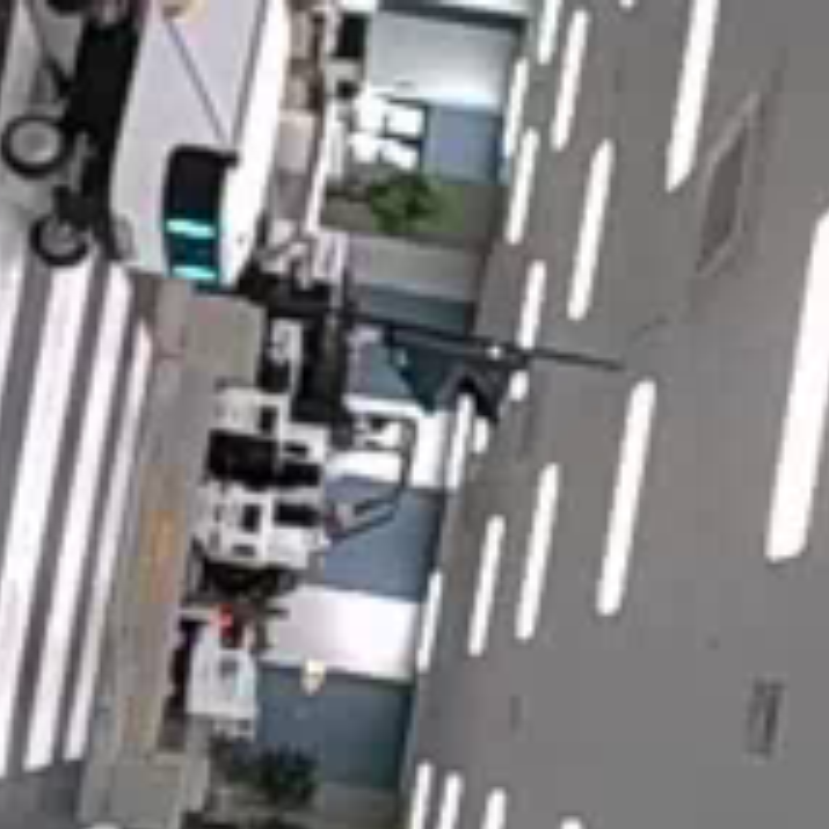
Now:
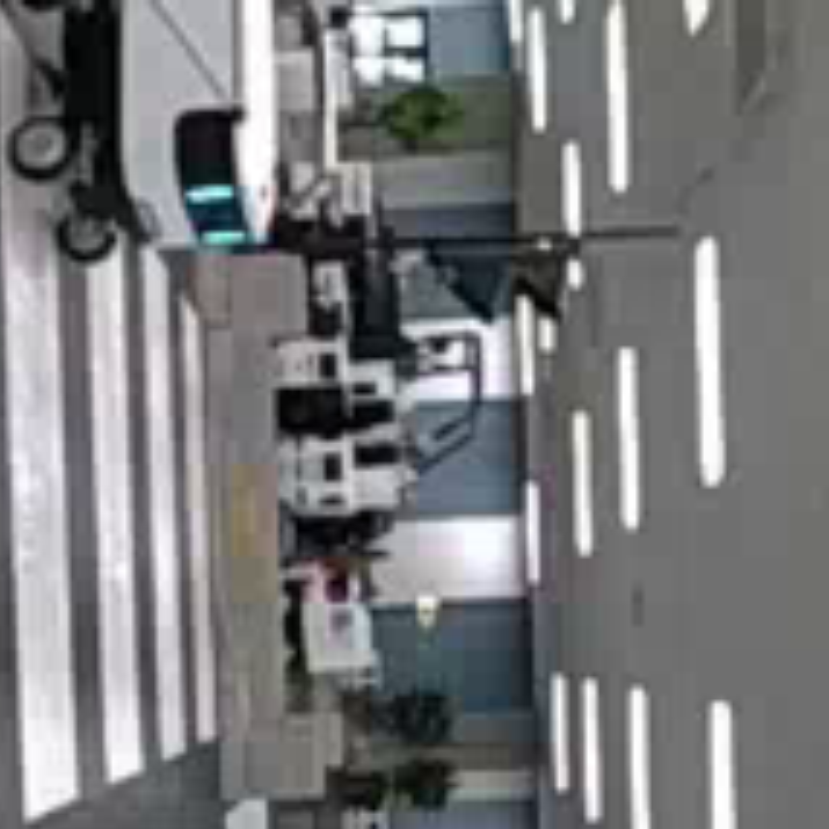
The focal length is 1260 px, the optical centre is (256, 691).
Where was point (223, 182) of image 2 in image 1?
[204, 221]
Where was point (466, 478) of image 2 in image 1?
[377, 556]
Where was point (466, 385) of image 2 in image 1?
[395, 467]
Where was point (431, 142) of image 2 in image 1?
[409, 229]
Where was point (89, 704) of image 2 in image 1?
out of view
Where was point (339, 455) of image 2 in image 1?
[259, 507]
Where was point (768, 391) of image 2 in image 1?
[674, 536]
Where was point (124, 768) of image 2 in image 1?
out of view
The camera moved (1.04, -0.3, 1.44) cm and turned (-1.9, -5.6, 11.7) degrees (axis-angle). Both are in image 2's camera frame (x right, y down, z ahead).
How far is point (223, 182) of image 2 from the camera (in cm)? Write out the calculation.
Match in image 1: (204, 221)
Lens distortion: small
Corrected for the turn = (204, 221) rotated by (1.9, 5.6, -11.7) degrees = (227, 183)
Parallax in x = 227 - 223 = 4 px, too small to triangulate
Depth ~ 346.4 cm
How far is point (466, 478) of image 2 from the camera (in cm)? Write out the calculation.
Match in image 1: (377, 556)
Lens distortion: small
Corrected for the turn = (377, 556) rotated by (1.9, 5.6, -11.7) degrees = (468, 477)
Parallax in x = 468 - 466 = 2 px, too small to triangulate
Depth ~ 990.4 cm
